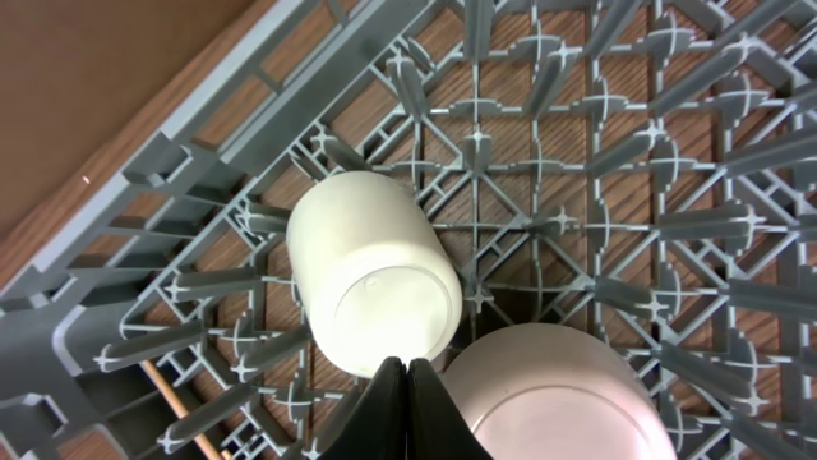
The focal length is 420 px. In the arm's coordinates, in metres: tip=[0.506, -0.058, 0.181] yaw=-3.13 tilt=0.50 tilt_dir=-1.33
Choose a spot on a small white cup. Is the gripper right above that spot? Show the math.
Small white cup: at (375, 276)
Where the gripper would land: (421, 338)
Error right in the image ≈ -0.014 m
Error up in the image ≈ 0.022 m
Image right, in the arm's axes = (cos(yaw), sin(yaw)) = (cos(-3.13), sin(-3.13)) = (-1.000, -0.012)
Image up, in the arm's axes = (-sin(yaw), cos(yaw)) = (0.012, -1.000)
Move = error right × image right + error up × image up = -0.014 × (-1.000, -0.012) + 0.022 × (0.012, -1.000) = (0.014, -0.022) m
Goal = tip + move = (0.506, -0.058) + (0.014, -0.022) = (0.520, -0.080) m
Distance to move = √(0.014² + (-0.022)²) = 0.026 m
Lined up (within 0.02 m)? 0.026 ≥ 0.02, so no
